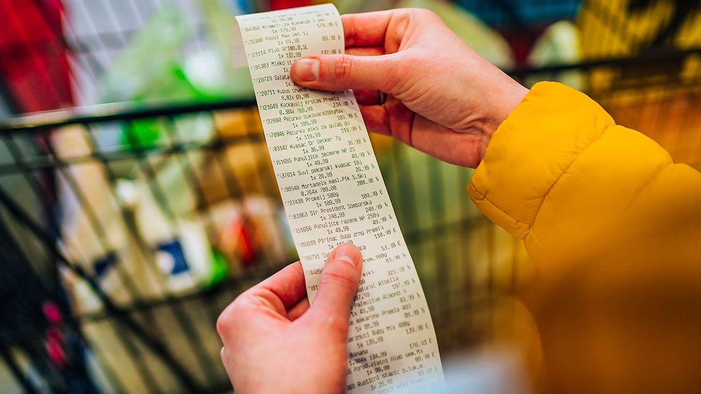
The receipt at column 340, row 202 has a depth from the camera of 344 mm.
The receipt at column 340, row 202 is roughly 63 mm across.
